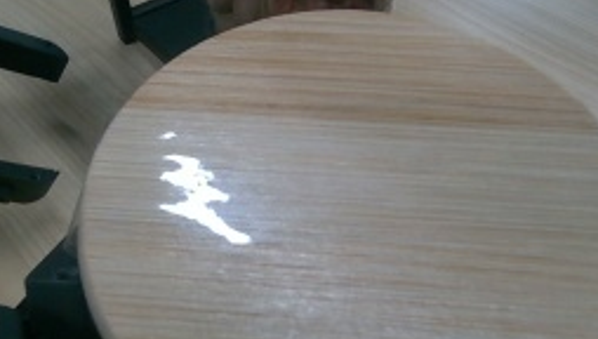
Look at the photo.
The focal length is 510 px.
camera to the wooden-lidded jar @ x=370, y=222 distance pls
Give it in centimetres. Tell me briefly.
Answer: Relative to the camera, the wooden-lidded jar @ x=370, y=222 sits at a depth of 7.0 cm.
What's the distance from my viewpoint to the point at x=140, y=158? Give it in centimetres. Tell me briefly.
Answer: The point at x=140, y=158 appears at a camera distance of 7.6 cm.
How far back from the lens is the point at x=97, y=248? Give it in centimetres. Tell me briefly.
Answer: Along the camera's viewing axis, the point at x=97, y=248 is 6.7 cm out.
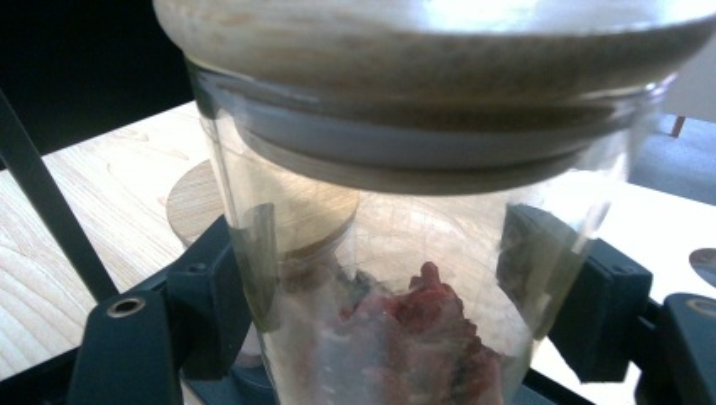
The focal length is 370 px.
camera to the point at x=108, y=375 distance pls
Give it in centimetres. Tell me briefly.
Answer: Relative to the camera, the point at x=108, y=375 sits at a depth of 4.9 cm.
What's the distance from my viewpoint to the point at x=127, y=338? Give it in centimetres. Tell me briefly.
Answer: The point at x=127, y=338 appears at a camera distance of 5.5 cm.
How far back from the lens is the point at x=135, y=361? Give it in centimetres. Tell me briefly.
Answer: Along the camera's viewing axis, the point at x=135, y=361 is 5.1 cm out.
